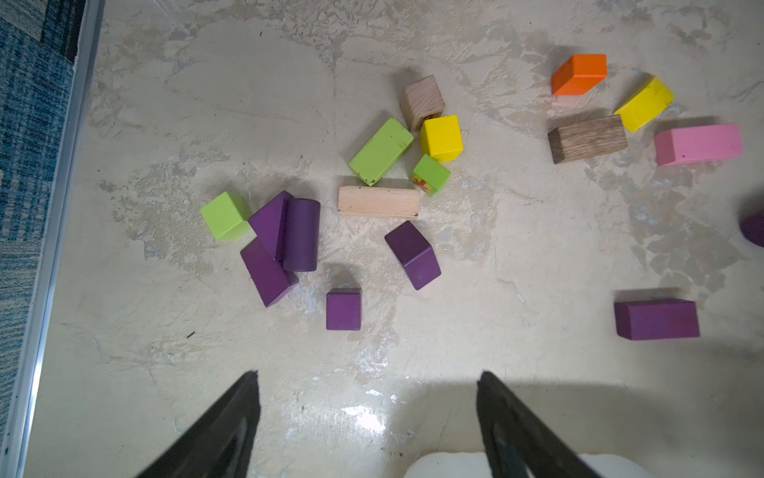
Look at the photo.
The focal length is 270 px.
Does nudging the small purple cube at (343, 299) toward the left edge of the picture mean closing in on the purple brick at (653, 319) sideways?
No.
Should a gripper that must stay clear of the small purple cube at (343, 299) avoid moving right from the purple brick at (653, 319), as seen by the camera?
No.
